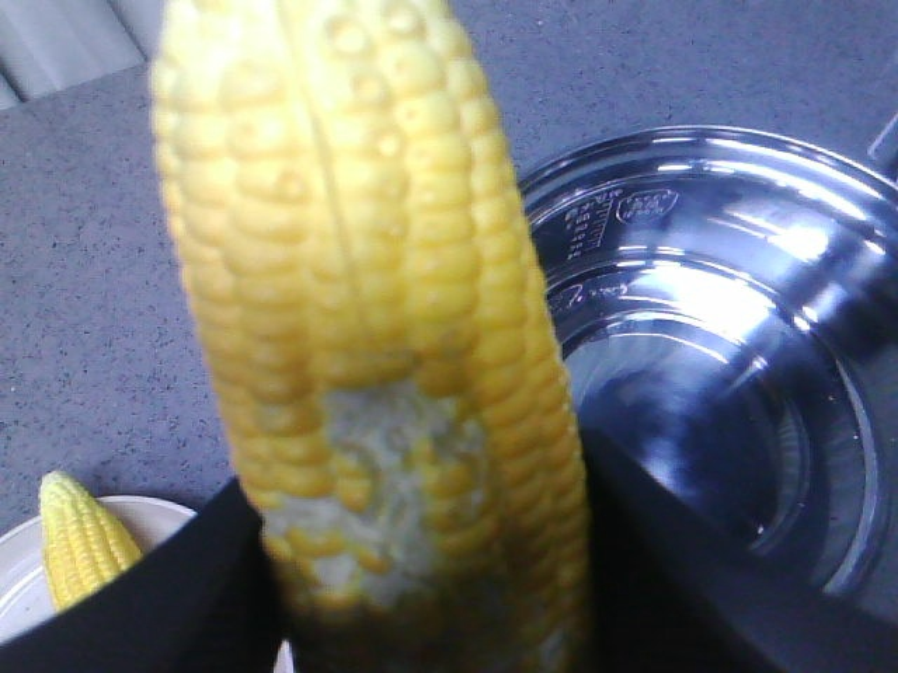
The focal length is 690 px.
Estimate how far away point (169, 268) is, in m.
0.46
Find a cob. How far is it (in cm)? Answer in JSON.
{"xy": [362, 281], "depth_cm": 7.6}
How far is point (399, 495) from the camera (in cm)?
8.2
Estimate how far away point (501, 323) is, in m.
0.08
